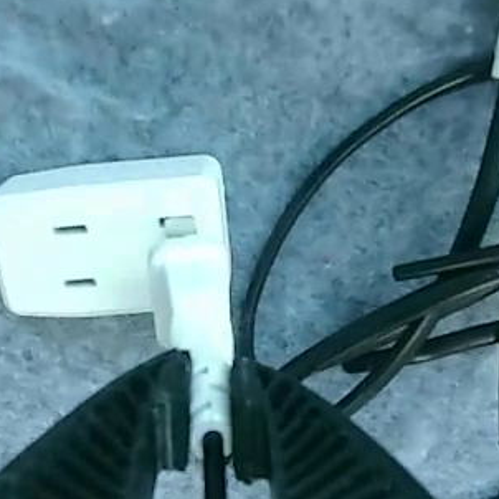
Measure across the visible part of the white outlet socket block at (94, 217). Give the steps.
Physical size ≈ 3.2 cm
Endpoints: (90, 164), (102, 313)
Size in the image = √((102 - 90)² + (313 - 164)²) = 149 px
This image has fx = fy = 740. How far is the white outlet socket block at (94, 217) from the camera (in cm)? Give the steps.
Depth = focal length · physical size / size in the image = 740 · 3.2 / 149 = 15.9 cm
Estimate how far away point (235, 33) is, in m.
0.153
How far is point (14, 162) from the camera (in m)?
0.166
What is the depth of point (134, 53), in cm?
15.5
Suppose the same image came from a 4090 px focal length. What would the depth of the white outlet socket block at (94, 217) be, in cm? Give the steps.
Depth = focal length · physical size / size in the image = 4090 · 3.2 / 149 = 87.8 cm
